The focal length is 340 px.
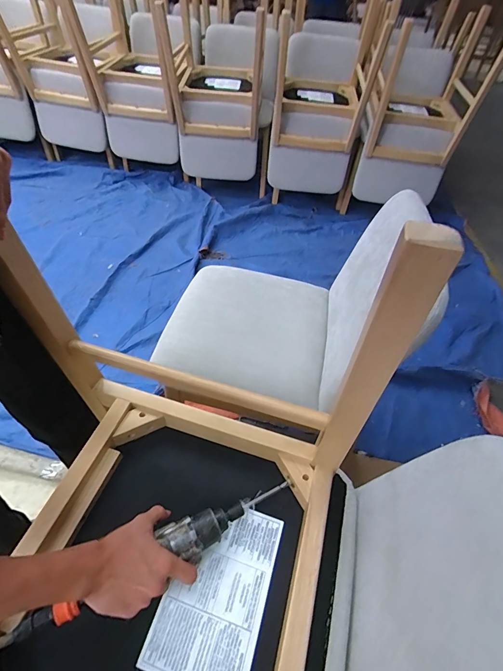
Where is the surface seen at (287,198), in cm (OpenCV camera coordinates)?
(26.8, -101.9, 254.0)

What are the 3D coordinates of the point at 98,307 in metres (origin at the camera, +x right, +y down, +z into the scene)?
(-0.720, -0.133, 1.602)

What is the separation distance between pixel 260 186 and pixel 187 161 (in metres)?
0.54

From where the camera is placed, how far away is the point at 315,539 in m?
0.46

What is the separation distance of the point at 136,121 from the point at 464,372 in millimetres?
2471

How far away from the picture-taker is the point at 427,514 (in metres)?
0.39

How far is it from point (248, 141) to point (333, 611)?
2.33 meters

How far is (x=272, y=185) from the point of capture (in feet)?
7.58

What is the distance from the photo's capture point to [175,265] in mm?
1897

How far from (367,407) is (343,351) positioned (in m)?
0.30

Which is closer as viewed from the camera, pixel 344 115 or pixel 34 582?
pixel 34 582

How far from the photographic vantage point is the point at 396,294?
0.30m

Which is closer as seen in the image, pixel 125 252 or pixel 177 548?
pixel 177 548

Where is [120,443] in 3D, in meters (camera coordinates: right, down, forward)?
(-0.212, 0.175, 0.551)

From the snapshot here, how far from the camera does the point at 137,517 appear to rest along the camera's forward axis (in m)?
0.43

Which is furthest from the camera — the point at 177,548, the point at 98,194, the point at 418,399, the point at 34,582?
the point at 98,194

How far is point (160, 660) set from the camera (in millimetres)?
399

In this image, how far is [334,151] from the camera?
207.5 cm

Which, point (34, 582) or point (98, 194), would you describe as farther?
point (98, 194)

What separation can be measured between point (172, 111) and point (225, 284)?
1816 mm

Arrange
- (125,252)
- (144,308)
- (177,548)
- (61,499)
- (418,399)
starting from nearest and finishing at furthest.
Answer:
(177,548) < (61,499) < (418,399) < (144,308) < (125,252)

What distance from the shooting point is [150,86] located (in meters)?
2.20

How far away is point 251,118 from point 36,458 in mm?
2104
